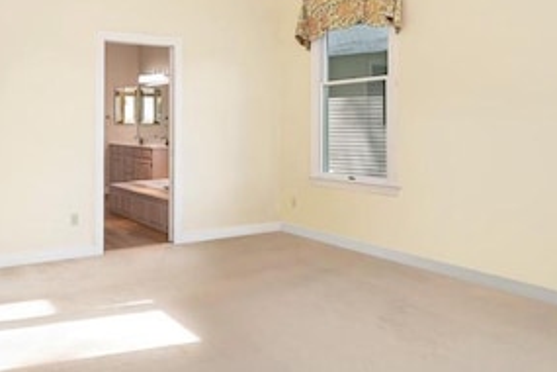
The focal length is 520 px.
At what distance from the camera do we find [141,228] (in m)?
6.10

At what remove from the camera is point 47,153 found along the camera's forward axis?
4355 mm

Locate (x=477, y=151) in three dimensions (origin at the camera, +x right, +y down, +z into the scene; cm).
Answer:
(147, -28, 426)

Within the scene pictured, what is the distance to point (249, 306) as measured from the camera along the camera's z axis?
3.55 m

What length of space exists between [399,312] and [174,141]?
2736 millimetres

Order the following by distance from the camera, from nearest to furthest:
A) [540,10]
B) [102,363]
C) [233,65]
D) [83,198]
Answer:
[102,363]
[540,10]
[83,198]
[233,65]

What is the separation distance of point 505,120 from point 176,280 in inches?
107

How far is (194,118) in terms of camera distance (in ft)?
17.5

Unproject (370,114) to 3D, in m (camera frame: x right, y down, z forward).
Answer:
(0.82, -0.70, 5.10)

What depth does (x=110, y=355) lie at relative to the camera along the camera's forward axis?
2.68 m

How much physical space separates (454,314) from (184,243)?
8.77ft

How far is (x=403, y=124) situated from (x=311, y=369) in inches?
105

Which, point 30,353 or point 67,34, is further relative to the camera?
point 67,34

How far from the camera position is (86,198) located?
4602 millimetres

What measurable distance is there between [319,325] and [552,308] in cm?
164

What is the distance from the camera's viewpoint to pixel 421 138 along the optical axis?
4.63 m

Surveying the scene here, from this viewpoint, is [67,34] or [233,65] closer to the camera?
[67,34]

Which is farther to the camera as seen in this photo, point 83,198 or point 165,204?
point 165,204

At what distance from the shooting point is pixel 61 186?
446 cm

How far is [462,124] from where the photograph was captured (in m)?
4.34

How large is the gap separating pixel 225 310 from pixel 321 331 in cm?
65

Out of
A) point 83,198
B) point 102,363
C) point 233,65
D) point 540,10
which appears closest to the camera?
point 102,363

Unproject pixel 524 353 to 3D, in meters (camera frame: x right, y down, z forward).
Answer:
(1.25, 0.86, 3.06)
